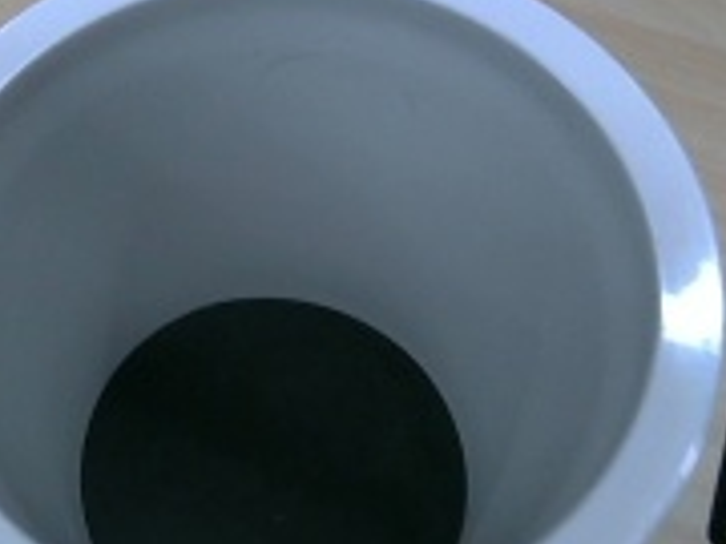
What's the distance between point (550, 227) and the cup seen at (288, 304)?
Roughly 6.6 cm
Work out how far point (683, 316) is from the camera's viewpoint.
Roughly 11.2 cm
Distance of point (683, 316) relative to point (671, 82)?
Roughly 13.6 cm
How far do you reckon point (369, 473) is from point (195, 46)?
Roughly 8.8 cm
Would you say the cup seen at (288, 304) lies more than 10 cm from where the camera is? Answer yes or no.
Yes
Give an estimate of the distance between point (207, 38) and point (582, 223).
Roughly 6.2 cm
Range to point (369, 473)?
Roughly 17.4 cm
